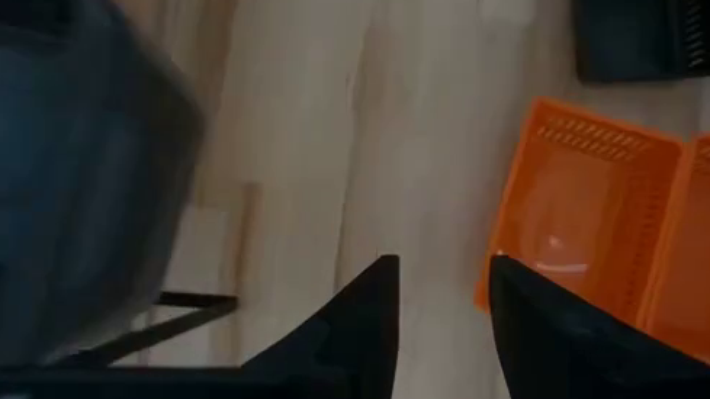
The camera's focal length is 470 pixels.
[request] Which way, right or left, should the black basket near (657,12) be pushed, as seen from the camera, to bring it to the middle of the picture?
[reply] Left.
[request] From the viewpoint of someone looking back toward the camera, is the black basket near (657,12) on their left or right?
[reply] Left.
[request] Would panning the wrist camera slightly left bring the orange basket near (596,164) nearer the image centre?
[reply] No.
